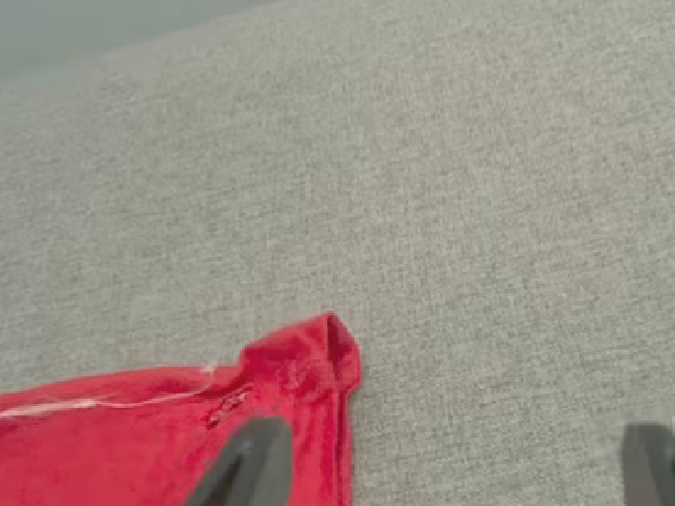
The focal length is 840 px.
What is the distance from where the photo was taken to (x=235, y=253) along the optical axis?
24.3cm

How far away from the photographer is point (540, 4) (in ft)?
0.990

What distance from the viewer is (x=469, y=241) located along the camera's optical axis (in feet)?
0.719

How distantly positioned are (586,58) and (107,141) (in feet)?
0.553

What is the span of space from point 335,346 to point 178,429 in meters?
0.042

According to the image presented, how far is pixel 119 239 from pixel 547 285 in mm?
134

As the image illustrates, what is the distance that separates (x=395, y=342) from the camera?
0.201 metres

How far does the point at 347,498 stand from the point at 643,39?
0.588 feet

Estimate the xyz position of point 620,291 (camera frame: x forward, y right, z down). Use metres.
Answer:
(0.193, 0.067, 0.009)

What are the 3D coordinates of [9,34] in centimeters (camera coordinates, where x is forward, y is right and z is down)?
(62.6, -22.6, -15.0)

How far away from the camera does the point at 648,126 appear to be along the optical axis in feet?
0.769

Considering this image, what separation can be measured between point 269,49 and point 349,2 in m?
0.043

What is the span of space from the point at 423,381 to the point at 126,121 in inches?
7.18

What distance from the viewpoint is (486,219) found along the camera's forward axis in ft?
0.733

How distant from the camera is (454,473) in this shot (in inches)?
6.73

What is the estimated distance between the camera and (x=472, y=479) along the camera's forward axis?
0.169 meters

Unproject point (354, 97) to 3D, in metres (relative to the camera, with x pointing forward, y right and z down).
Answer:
(0.288, 0.006, -0.052)

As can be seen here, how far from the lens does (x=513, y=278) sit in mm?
205
